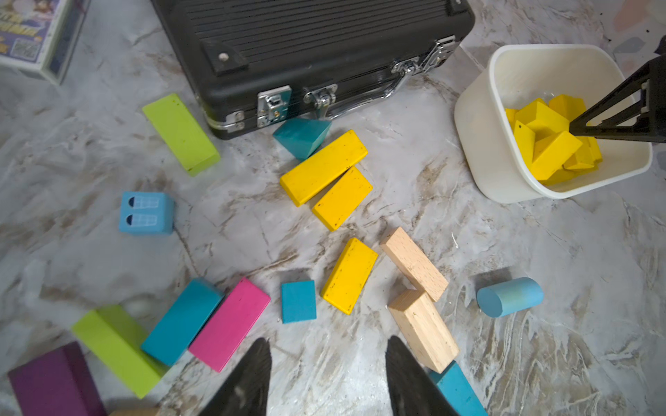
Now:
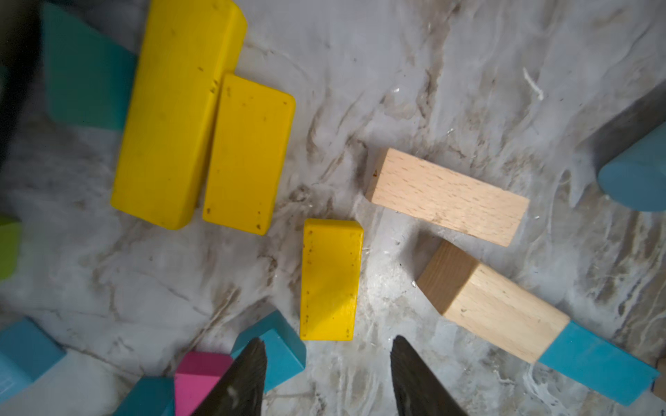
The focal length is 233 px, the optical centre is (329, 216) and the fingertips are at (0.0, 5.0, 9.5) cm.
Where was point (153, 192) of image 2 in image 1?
[302, 184]
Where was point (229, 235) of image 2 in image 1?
[310, 224]
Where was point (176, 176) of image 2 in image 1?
[315, 184]
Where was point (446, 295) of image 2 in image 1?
[407, 304]
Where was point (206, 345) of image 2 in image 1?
[257, 279]
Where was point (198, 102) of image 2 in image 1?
[340, 167]
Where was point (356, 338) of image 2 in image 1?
[343, 326]
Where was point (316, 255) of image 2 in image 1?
[353, 253]
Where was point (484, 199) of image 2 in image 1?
[431, 271]
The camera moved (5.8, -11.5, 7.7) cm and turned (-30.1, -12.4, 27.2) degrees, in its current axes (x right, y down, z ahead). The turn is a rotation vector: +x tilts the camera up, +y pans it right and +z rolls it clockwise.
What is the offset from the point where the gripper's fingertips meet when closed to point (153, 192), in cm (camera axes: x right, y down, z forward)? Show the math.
Same point in image 1: (302, 184)
Lens distortion: small
Without the rotation = (302, 184) rotated by (30.1, 12.4, -27.2) degrees = (304, 50)
Parallax in x = 304 - 153 = 151 px
Pixels from centre = 304 - 329 = -25 px
Depth = (focal length * move right - pixels from centre * move ahead) / parallax = (233 * 5.8 - (-25) * 7.7) / 151 = (1351.4 - (-192.5)) / 151 = 1543.9 / 151 = 10.2 cm
Right of the camera = (x - centre x) * depth / focal length = (153 - 329) * 10.2 / 233 = -7.7 cm
Down from the camera = (y - centre y) * depth / focal length = (192 - 216) * 10.2 / 233 = -1.1 cm
Offset = (right, down, depth) - fingertips = (-7.7, -1.1, 10.2) - (0.0, 5.0, 9.5) = (-7.7, -6.1, 0.7) cm
Would closing now pinch that exact spot? no
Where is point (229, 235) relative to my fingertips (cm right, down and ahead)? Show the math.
Same point in image 1: (310, 224)
Lens distortion: small
Without the rotation = (310, 224) rotated by (30.1, 12.4, -27.2) degrees = (335, 92)
Parallax in y = 92 - 235 = -143 px
Pixels from centre = 92 - 216 = -124 px
Depth = (focal length * move down - pixels from centre * move ahead) / parallax = (233 * (-11.5) - (-124) * 7.7) / (-143) = (-2679.5 - (-954.8)) / (-143) = -1724.7 / (-143) = 12.1 cm
Right of the camera = (x - centre x) * depth / focal length = (229 - 329) * 12.1 / 233 = -5.2 cm
Down from the camera = (y - centre y) * depth / focal length = (235 - 216) * 12.1 / 233 = 1.0 cm
Offset = (right, down, depth) - fingertips = (-5.2, 1.0, 12.1) - (0.0, 5.0, 9.5) = (-5.2, -4.0, 2.6) cm
Would closing now pinch that exact spot? no
